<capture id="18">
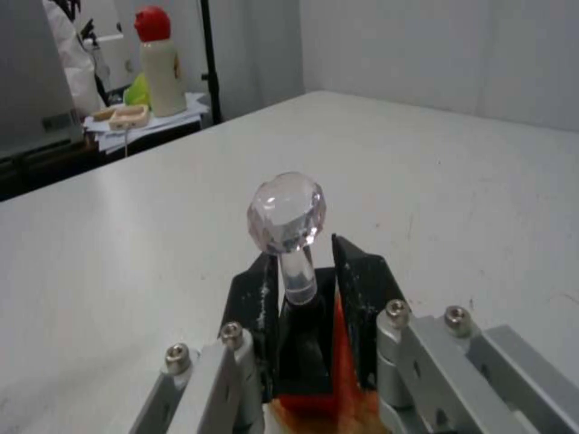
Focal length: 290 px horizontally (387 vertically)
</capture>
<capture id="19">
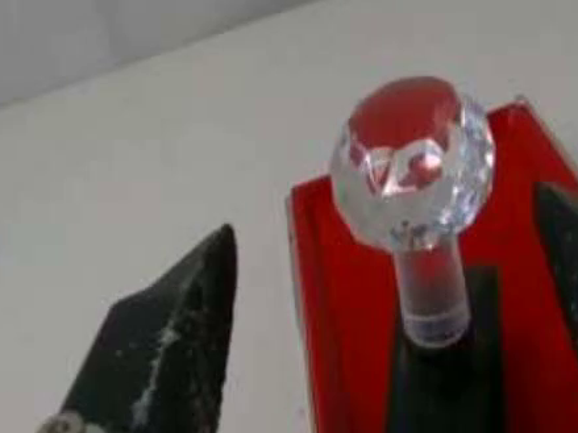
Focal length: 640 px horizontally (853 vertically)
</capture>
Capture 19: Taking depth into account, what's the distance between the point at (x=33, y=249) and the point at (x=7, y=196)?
roughly 0.048m
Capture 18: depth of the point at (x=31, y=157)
roughly 0.539m
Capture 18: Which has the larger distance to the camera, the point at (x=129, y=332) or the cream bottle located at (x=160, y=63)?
the cream bottle located at (x=160, y=63)
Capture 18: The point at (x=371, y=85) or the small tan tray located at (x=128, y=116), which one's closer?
the point at (x=371, y=85)
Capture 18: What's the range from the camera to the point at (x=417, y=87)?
roughly 0.389m
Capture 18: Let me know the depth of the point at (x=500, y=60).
roughly 0.308m
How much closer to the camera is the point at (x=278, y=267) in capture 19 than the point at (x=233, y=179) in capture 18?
0.072m
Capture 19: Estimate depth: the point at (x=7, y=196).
roughly 0.315m
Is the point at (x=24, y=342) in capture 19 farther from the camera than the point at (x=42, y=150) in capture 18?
no
